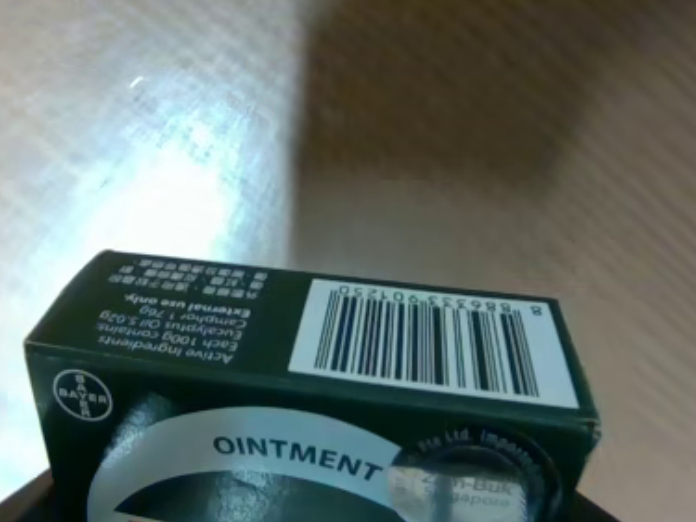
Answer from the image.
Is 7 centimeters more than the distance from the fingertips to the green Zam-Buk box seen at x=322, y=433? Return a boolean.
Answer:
True
